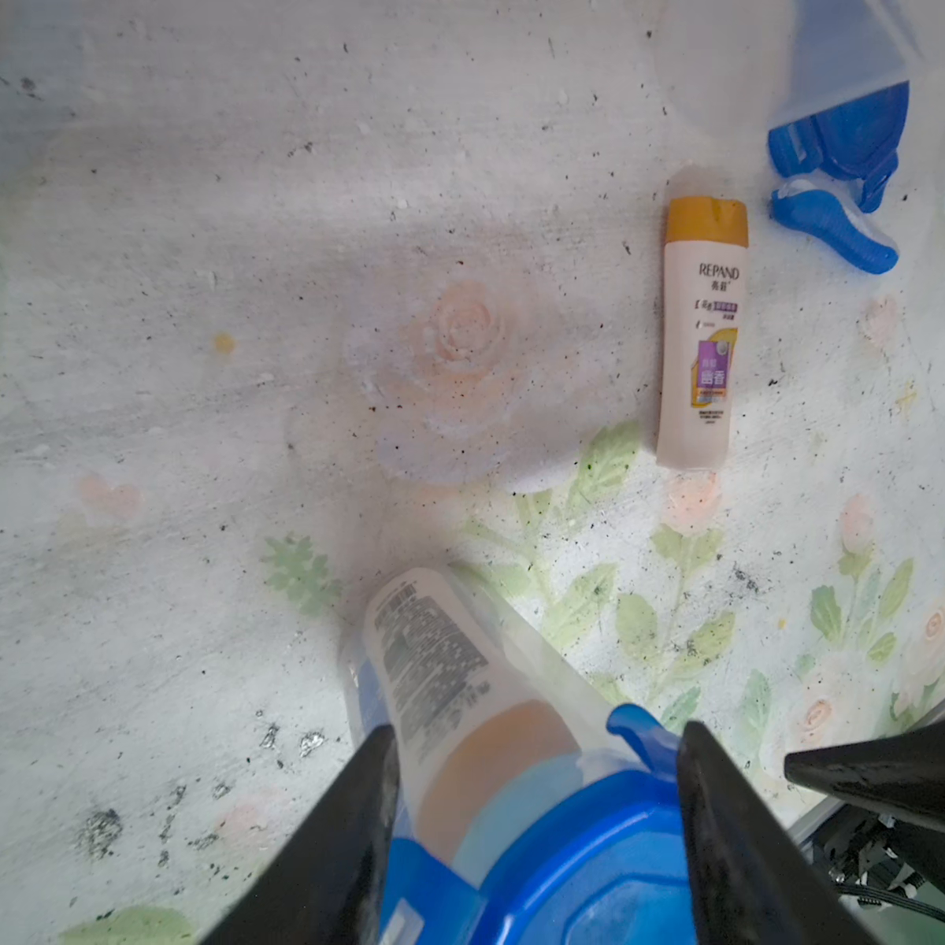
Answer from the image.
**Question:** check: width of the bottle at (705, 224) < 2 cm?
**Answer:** No

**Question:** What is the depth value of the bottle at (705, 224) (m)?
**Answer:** 0.241 m

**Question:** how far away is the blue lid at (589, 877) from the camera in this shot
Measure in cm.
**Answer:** 10.0 cm

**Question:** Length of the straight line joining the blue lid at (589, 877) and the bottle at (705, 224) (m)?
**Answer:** 0.233 m

